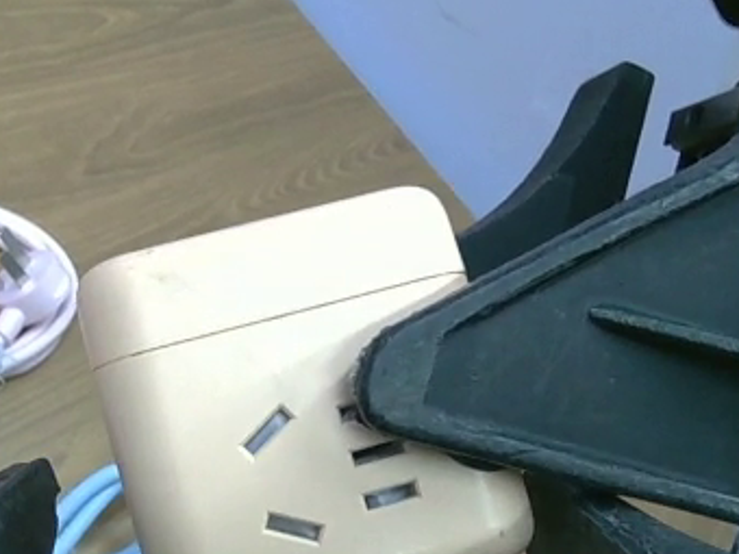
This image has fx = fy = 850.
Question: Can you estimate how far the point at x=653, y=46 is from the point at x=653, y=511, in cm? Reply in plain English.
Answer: The estimated distance from the point at x=653, y=46 to the point at x=653, y=511 is 33.3 centimetres.

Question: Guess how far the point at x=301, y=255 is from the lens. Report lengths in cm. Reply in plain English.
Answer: From the viewpoint of this photo, the point at x=301, y=255 is 12.2 centimetres away.

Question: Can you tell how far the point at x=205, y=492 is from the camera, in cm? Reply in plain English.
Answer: The image puts the point at x=205, y=492 at a depth of 11.5 centimetres.

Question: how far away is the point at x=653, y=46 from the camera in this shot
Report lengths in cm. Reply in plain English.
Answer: Relative to the camera, the point at x=653, y=46 sits at a depth of 64.0 centimetres.

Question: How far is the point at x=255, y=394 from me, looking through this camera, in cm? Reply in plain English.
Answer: The camera sees the point at x=255, y=394 at a depth of 11.7 centimetres.

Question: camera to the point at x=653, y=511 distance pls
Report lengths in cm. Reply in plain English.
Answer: Looking through the camera, the point at x=653, y=511 is about 61.2 centimetres away.

